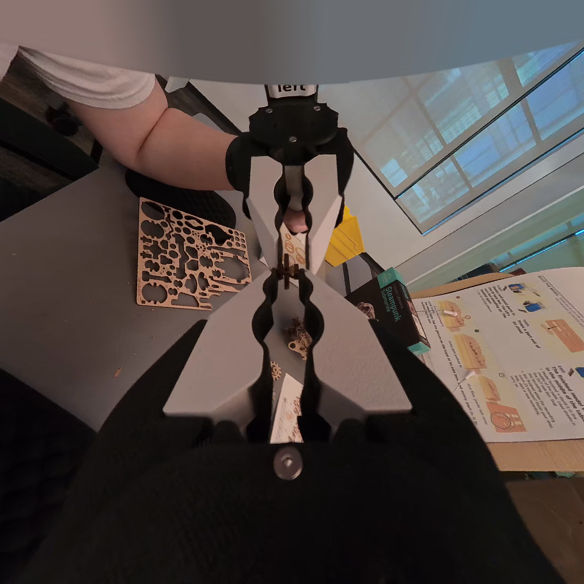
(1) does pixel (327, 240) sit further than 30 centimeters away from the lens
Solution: nope
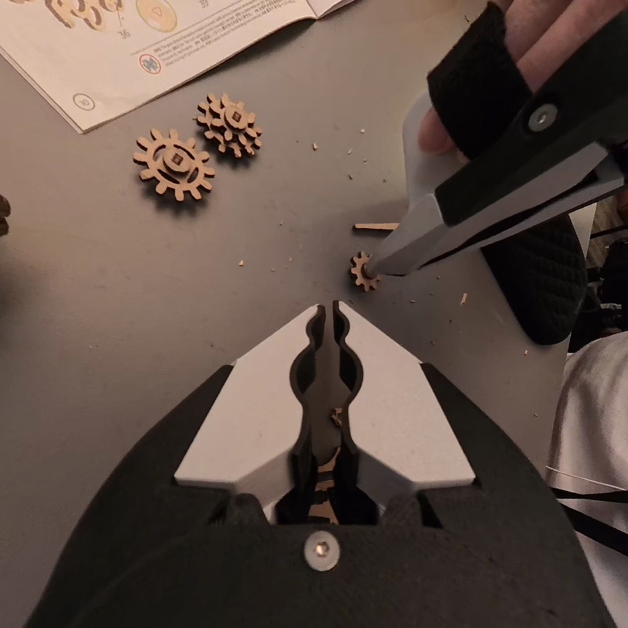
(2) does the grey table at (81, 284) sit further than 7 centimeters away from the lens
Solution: yep
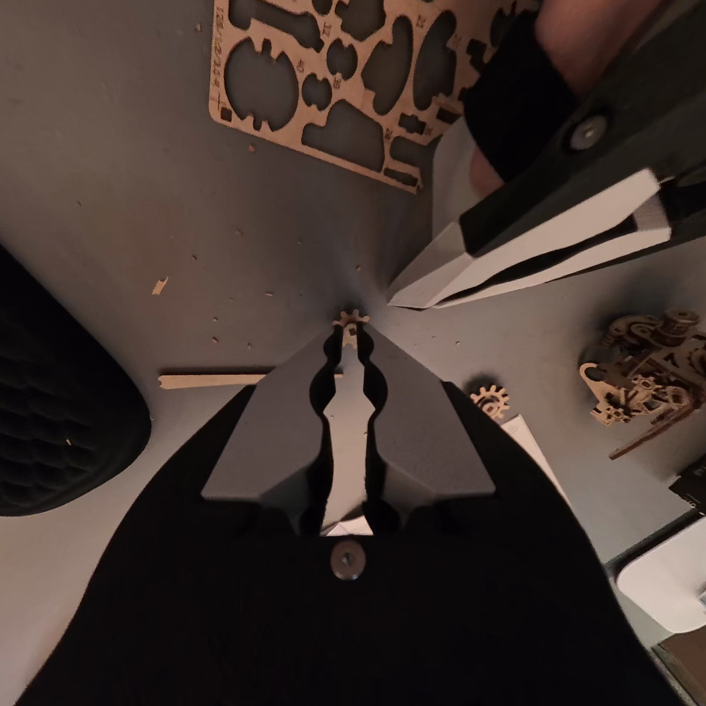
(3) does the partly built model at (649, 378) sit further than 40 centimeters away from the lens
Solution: nope
